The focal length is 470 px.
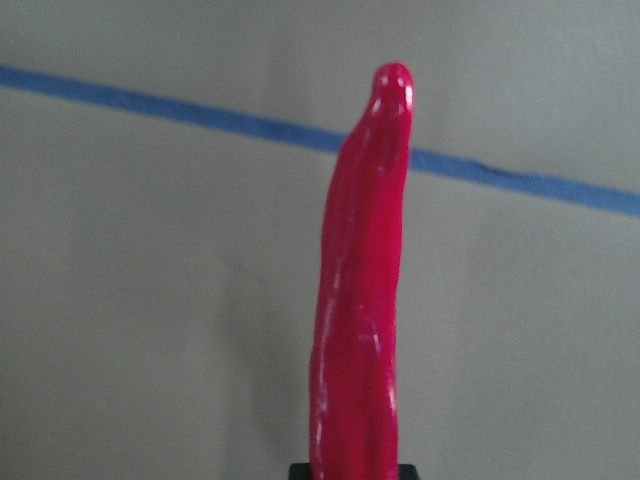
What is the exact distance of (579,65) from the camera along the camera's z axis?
0.217 m

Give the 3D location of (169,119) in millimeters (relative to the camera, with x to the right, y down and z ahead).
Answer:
(-73, -59, 224)

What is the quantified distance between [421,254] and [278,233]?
0.068 m

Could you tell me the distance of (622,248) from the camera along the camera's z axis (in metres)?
0.213

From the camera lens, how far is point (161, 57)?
0.737 ft

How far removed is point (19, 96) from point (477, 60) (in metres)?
0.219

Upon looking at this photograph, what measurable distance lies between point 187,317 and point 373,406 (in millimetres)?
104

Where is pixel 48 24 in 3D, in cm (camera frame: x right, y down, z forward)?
(-13.5, -10.8, 22.9)

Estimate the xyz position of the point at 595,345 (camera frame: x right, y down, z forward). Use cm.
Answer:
(12.6, 4.7, 21.2)

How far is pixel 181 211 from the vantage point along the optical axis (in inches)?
8.72

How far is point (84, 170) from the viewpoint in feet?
0.736

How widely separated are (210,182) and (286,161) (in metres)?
0.038

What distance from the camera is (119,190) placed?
223mm

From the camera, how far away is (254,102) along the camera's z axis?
0.729 ft

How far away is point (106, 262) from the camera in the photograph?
22.2 cm

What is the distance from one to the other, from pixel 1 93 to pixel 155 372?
0.503 ft

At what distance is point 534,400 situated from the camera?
8.39 inches

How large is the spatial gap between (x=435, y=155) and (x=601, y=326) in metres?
0.109
